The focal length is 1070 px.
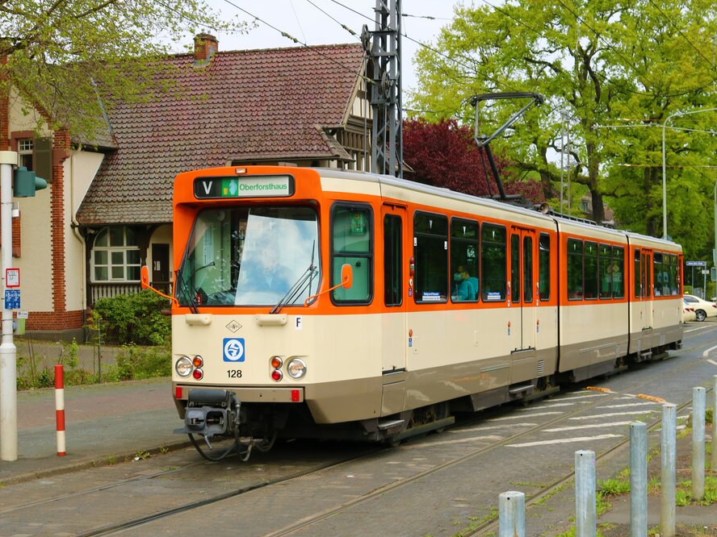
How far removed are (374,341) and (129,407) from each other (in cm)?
649

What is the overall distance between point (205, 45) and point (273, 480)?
29322 mm

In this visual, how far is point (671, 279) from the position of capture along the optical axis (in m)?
27.0

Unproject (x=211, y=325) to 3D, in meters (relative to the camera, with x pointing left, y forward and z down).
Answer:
(1.49, 10.95, 0.58)

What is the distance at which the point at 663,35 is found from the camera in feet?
150

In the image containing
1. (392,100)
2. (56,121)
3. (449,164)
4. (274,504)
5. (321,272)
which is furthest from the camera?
(449,164)

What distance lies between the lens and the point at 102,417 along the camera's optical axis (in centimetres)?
1523

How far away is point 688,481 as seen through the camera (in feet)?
29.4

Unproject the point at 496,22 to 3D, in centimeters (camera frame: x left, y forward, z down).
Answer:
(-600, 4608, -1066)

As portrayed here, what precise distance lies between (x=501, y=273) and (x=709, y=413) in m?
3.37

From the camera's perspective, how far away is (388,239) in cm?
1152

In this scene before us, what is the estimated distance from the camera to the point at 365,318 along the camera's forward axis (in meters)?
11.1

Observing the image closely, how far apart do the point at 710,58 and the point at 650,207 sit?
7056 millimetres

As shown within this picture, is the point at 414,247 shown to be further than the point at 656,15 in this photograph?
No

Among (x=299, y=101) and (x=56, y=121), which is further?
(x=299, y=101)

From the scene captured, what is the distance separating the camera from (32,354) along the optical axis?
19.9 m

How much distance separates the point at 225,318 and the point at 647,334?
1560 centimetres

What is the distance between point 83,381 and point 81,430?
6.41 meters

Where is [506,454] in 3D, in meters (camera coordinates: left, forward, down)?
(-1.63, 11.69, 2.05)

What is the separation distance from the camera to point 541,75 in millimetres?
46034

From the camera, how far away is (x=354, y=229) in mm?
11089

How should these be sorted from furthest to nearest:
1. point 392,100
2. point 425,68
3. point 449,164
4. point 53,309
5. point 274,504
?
1. point 425,68
2. point 449,164
3. point 53,309
4. point 392,100
5. point 274,504

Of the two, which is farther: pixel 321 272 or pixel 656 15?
pixel 656 15
